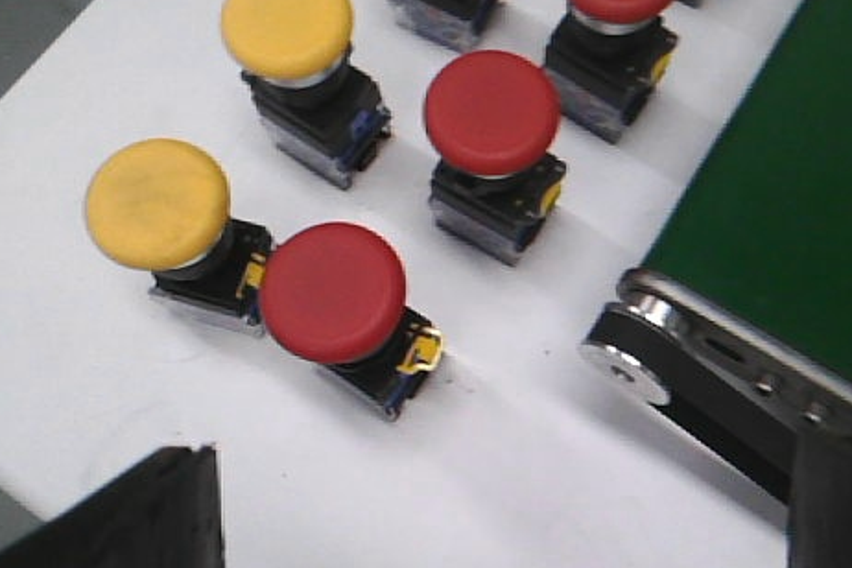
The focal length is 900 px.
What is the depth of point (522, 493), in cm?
28.9
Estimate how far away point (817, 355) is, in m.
0.23
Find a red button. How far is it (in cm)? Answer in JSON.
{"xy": [491, 104], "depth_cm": 25.0}
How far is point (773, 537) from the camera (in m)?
0.28
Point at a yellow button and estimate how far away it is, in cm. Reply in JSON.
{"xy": [159, 200], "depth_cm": 24.2}
